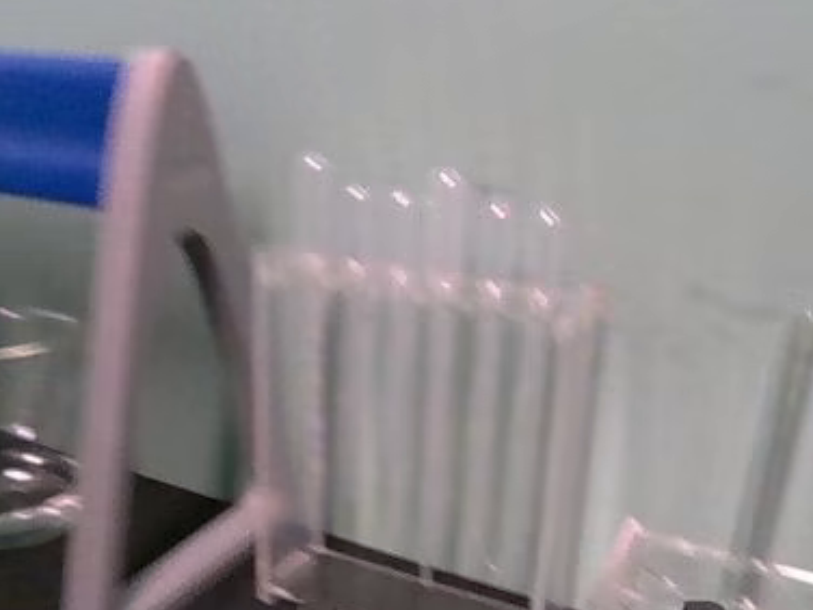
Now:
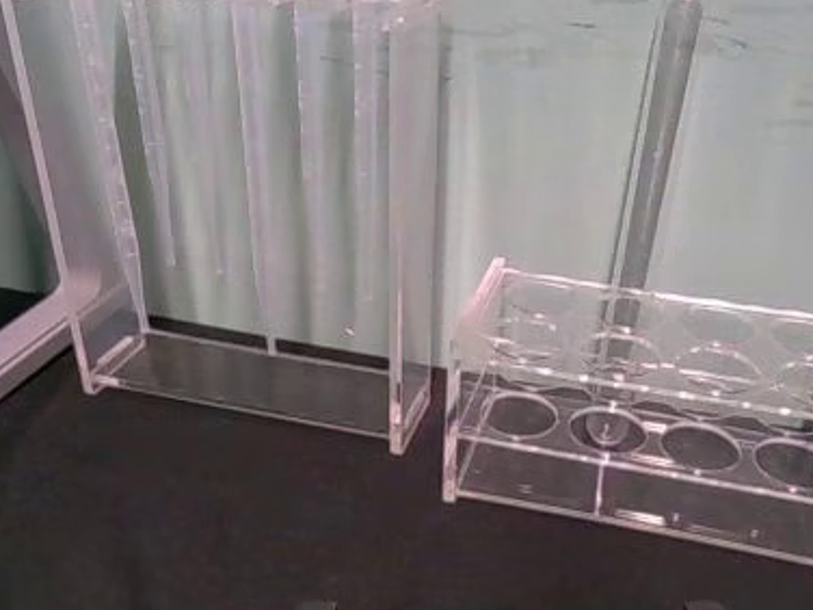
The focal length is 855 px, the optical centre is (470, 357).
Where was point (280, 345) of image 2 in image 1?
[434, 575]
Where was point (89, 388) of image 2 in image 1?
[265, 597]
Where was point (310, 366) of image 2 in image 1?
[458, 599]
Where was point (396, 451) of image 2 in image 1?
out of view
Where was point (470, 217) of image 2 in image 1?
[610, 480]
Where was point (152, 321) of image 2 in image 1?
[326, 541]
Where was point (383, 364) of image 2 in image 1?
[523, 603]
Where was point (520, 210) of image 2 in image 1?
[655, 480]
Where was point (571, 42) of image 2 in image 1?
[708, 345]
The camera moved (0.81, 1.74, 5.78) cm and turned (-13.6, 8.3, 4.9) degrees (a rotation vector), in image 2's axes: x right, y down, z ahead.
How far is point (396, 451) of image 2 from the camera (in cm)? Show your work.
In image 1: out of view, so can't triangulate
Depth by eye: about 35.8 cm
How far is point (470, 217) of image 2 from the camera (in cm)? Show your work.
In image 1: (610, 480)
Lens distortion: small
Corrected for the turn = (610, 480) rotated by (13.6, -8.3, -4.9) degrees = (485, 269)
Parallax in y = 269 - 217 = 52 px
Pixels from centre = 269 - 357 = -88 px
Depth = (focal length * move down - pixels from centre * move ahead) / parallax = (855 * 1.74 - (-88) * 5.78) / 52 = (1487.7 - (-508.64)) / 52 = 1996.34 / 52 = 38.4 cm
